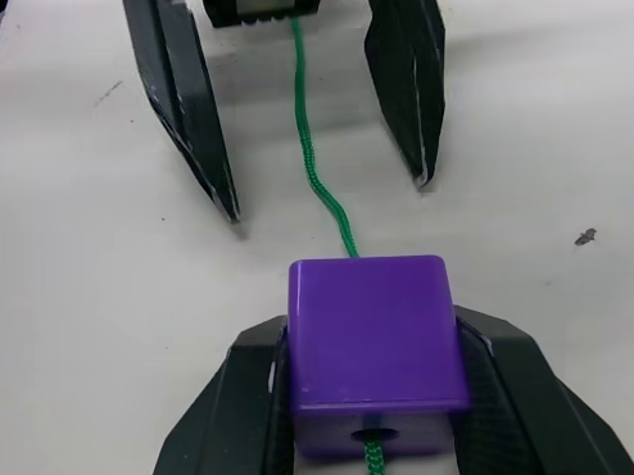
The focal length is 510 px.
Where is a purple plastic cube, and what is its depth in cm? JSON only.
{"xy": [379, 340], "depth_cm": 8.3}
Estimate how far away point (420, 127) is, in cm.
13.3
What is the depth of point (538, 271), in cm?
12.3
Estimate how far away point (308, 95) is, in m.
0.165
